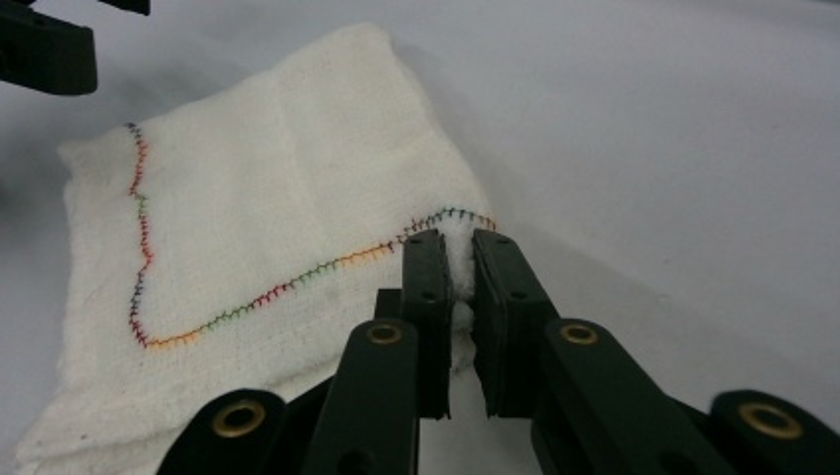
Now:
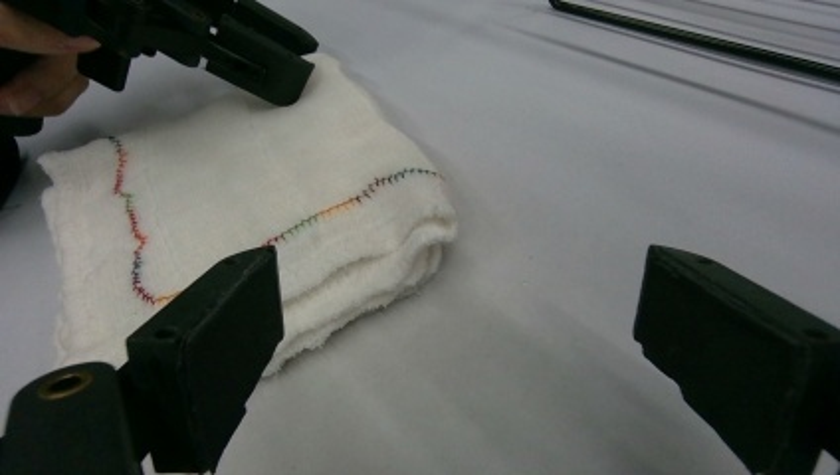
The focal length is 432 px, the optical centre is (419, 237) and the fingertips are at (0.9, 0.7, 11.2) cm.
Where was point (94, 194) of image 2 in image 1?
[111, 191]
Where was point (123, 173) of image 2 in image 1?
[142, 169]
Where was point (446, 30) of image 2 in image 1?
out of view
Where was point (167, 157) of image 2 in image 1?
[185, 154]
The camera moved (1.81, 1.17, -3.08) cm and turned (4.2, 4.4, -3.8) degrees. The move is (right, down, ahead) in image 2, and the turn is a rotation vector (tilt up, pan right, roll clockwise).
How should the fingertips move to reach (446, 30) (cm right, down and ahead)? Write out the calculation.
Match in image 1: out of view, so can't triangulate
Estimated depth ≈ 23.0 cm
Right of the camera = (x - centre x) × depth / focal length = (446 - 419) × 23.0 / 432 = 1.4 cm
Down from the camera = (y - centre y) × depth / focal length = (30 - 237) × 23.0 / 432 = -11.0 cm
Offset = (right, down, depth) - fingertips = (1.4, -11.0, 23.0) - (0.9, 0.7, 11.2) = (0.5, -11.7, 11.8) cm
If I closed now, would that point be between the fingertips? no
